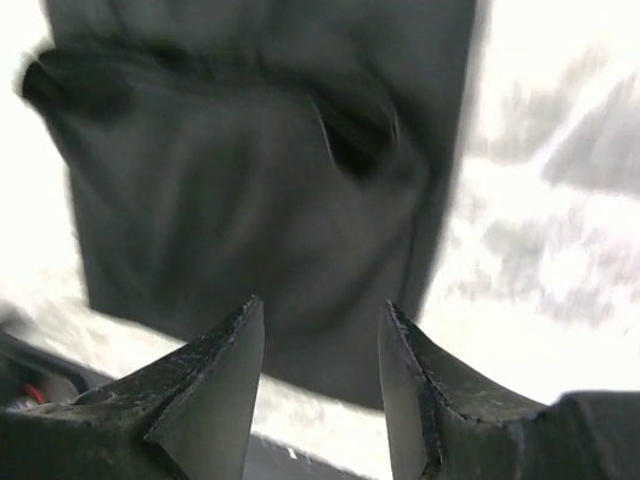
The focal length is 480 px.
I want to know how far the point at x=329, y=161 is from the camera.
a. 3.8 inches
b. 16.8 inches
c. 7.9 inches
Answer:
c. 7.9 inches
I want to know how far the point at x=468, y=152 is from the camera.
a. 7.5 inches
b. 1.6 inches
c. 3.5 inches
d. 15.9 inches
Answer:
a. 7.5 inches
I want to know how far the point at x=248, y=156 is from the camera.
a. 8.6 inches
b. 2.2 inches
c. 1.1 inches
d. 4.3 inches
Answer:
a. 8.6 inches
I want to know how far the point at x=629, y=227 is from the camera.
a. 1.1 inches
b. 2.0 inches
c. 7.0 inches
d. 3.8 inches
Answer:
c. 7.0 inches
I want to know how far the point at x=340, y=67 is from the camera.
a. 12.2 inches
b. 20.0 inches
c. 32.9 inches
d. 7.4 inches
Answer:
d. 7.4 inches
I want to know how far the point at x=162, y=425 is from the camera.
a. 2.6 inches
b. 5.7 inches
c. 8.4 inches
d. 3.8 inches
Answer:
a. 2.6 inches
